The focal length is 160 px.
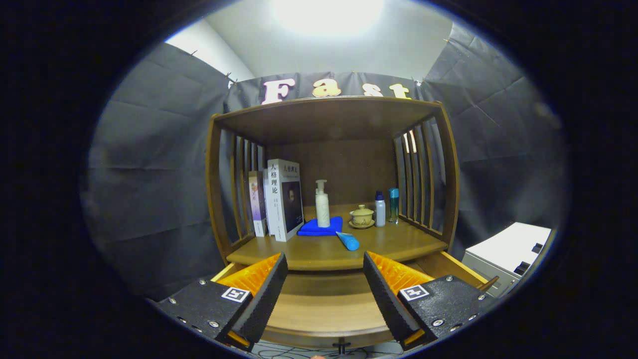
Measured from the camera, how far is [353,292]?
1.028ft

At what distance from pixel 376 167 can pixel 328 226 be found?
1.071 ft

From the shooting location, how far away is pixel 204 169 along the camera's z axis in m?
0.804

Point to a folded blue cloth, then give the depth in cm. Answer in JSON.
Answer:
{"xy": [316, 231], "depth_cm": 48.9}

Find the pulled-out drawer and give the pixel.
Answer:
(319, 311)

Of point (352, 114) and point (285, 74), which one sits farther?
point (285, 74)

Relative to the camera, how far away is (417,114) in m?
0.328

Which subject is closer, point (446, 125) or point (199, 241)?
point (446, 125)

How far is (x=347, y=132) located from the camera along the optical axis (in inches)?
20.32

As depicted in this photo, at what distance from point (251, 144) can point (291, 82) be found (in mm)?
964

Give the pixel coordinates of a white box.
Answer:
(508, 249)

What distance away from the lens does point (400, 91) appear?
1.055 metres

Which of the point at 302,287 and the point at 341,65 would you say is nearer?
the point at 302,287

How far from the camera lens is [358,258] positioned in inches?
12.53

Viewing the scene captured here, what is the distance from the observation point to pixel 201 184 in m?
0.776

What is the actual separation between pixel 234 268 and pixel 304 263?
17.2cm

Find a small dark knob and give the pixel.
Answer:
[341, 345]

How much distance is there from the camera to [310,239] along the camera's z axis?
455mm

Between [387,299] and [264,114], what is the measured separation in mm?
398

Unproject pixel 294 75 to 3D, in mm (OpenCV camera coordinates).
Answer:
(-244, -1077, 1063)

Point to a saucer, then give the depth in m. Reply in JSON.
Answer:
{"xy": [364, 227], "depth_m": 0.506}

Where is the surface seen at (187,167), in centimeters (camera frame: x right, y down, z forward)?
(-78.8, -12.2, 70.0)

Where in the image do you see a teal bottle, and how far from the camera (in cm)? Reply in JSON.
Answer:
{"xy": [394, 205], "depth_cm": 53.7}
